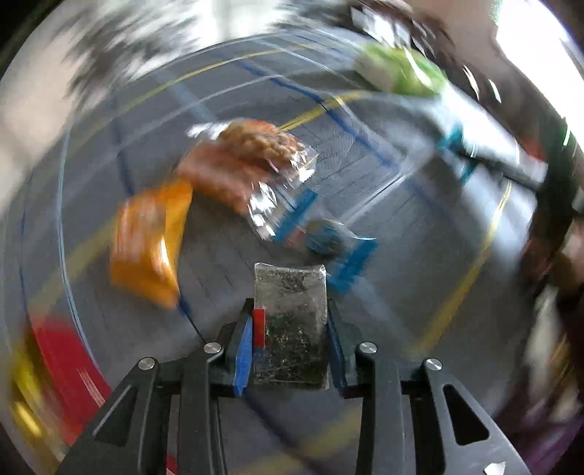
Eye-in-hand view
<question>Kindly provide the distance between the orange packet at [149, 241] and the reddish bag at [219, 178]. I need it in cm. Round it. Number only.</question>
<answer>6</answer>
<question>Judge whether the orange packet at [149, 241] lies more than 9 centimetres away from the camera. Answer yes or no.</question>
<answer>yes</answer>
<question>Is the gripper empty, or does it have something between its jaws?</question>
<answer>It has a clear, shiny item between its jaws.</answer>
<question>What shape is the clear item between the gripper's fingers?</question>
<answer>It looks roughly rectangular, taller than it is wide.</answer>
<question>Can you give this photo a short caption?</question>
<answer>Gripper above wrapped snacks on a dark striped cloth</answer>
